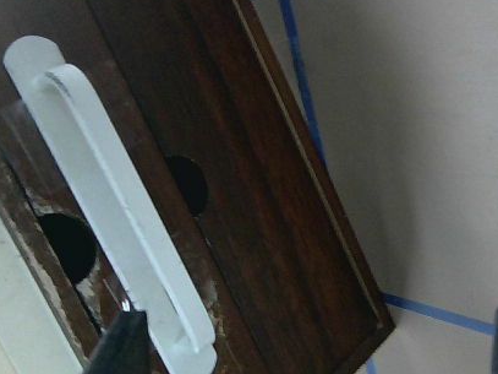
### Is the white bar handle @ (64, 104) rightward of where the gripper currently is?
no

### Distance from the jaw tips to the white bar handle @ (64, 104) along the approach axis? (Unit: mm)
134 mm

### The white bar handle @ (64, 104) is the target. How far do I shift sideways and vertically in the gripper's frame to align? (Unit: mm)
left 121 mm, up 47 mm

